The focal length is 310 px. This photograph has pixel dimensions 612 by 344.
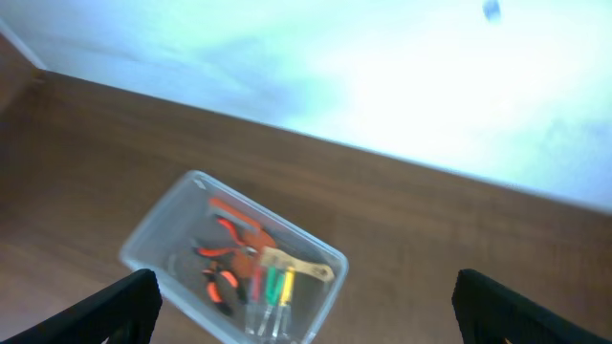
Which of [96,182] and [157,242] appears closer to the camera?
[157,242]

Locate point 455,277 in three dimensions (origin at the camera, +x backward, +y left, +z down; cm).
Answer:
(-52.2, -25.8, 18.1)

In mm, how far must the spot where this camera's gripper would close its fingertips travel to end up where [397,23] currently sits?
413

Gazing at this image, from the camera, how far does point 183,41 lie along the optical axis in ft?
1.923

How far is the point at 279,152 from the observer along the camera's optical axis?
0.674m

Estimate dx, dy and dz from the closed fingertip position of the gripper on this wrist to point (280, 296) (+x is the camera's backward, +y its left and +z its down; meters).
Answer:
(-0.414, 0.037, 0.172)

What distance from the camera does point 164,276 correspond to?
552 millimetres

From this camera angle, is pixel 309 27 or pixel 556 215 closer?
pixel 309 27

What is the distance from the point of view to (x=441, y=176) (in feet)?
2.038

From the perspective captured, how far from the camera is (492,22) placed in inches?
14.53

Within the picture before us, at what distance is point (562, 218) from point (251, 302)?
1.901 ft

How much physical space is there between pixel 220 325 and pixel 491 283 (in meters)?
0.513

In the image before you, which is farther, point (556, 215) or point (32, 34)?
point (32, 34)

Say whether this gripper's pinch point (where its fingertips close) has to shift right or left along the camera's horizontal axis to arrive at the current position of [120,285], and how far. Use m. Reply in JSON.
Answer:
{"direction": "left", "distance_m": 0.046}

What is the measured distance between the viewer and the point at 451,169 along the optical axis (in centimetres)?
62.4

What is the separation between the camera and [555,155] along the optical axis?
0.502 m

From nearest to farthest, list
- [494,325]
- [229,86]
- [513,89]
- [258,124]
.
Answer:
[494,325], [513,89], [229,86], [258,124]

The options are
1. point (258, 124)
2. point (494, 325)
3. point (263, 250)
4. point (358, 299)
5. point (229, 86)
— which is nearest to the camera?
point (494, 325)

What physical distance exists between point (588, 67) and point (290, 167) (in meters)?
0.481

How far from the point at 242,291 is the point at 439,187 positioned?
417mm

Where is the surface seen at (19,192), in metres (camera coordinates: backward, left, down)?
(-0.662, 0.611, 0.047)

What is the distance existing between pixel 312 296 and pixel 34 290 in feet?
1.640

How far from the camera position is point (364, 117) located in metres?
0.586

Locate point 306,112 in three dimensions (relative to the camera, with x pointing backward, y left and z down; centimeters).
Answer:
(-63.5, -0.7, -12.0)

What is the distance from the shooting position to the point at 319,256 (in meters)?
0.553

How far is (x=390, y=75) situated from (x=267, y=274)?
385 mm

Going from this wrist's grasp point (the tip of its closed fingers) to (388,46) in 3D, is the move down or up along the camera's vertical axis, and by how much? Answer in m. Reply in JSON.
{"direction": "up", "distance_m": 0.214}
